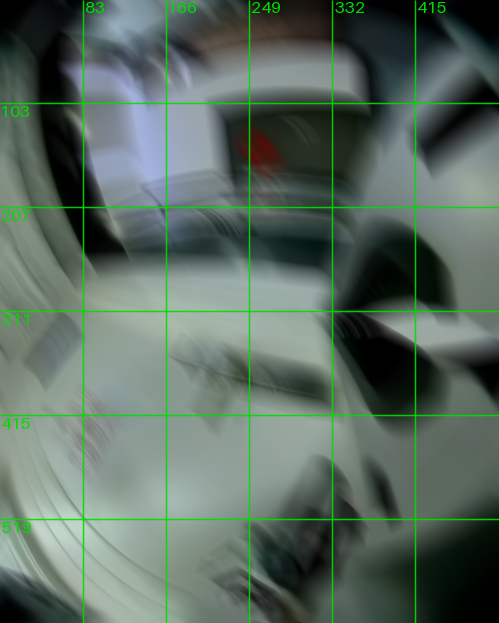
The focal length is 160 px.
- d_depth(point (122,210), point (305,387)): 2.341 m
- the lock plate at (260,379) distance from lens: 0.301 m
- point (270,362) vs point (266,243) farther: point (266,243)
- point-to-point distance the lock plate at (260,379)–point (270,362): 0.042 m
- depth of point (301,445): 0.218 m
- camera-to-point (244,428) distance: 0.249 m
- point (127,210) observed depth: 2.643 m
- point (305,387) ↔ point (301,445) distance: 0.105 m
